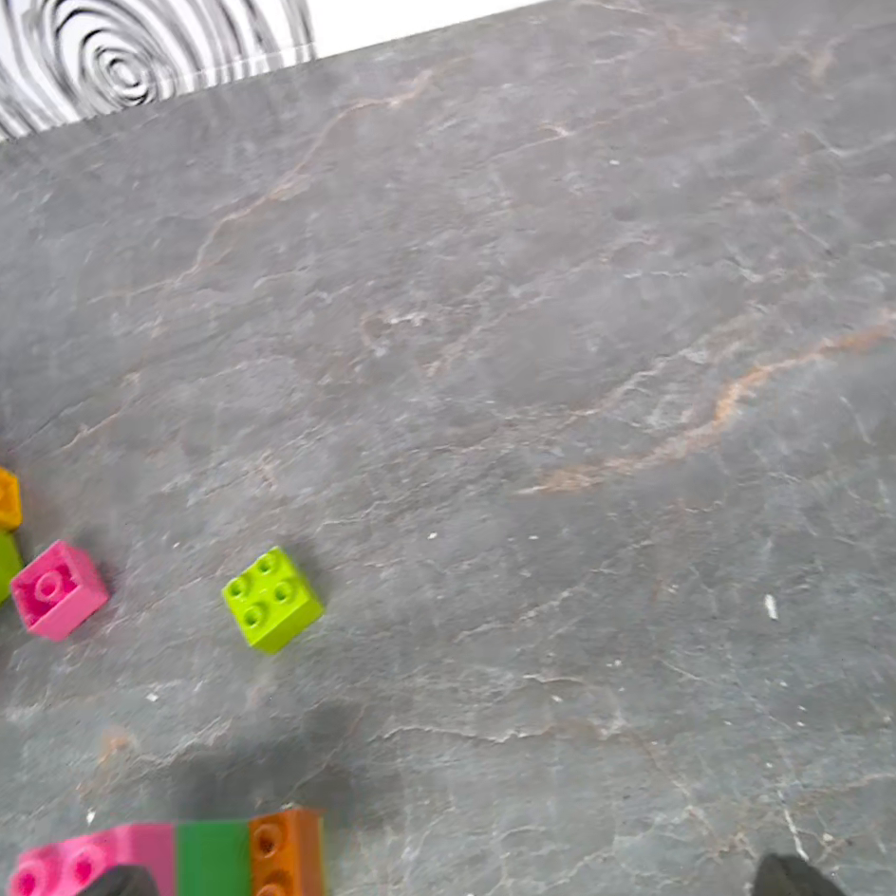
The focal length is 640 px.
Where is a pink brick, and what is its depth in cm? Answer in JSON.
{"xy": [60, 592], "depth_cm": 31.1}
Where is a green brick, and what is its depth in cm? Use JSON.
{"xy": [212, 842], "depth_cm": 18.7}
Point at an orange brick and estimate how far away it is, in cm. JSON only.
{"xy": [288, 833], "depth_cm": 20.7}
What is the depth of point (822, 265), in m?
0.299
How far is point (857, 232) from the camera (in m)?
0.301
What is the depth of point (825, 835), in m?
0.220
